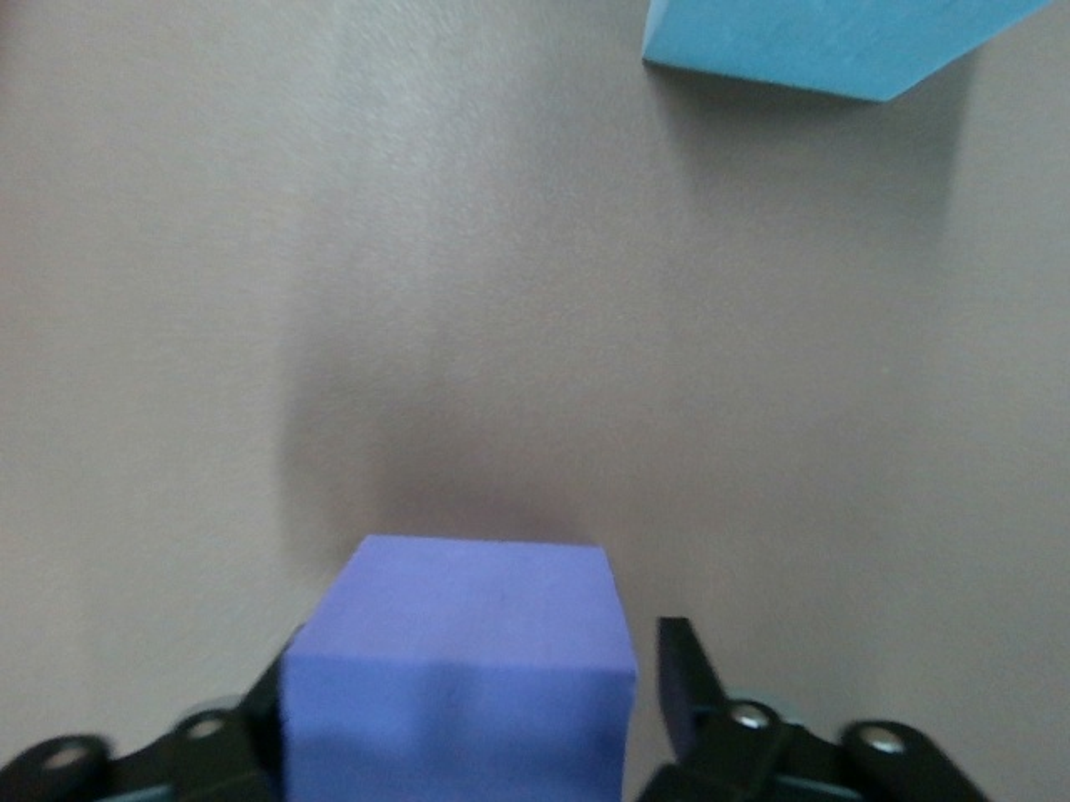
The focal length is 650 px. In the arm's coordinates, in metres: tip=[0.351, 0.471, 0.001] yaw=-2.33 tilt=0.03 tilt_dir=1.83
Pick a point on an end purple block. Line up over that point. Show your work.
End purple block: pixel (455, 660)
Where the gripper would land: (497, 633)
Gap right in the image ≈ -0.001 m
Gap up in the image ≈ 0.028 m, ignoring height (the point only appears below the landing spot because of the viewpoint)
Image right, in the arm's axes = (cos(yaw), sin(yaw)) = (cos(-2.33), sin(-2.33)) = (-0.688, -0.725)
Image up, in the arm's axes = (-sin(yaw), cos(yaw)) = (0.725, -0.688)
Move = gap right × image right + gap up × image up = -0.001 × (-0.688, -0.725) + 0.028 × (0.725, -0.688) = (0.021, -0.019) m
Goal = tip + move = (0.351, 0.471) + (0.021, -0.019) = (0.372, 0.452) m
Length of the move = √(0.021² + (-0.019)²) = 0.028 m
Lined up before moving (within 0.02 m)? 0.028 ≥ 0.02, so no
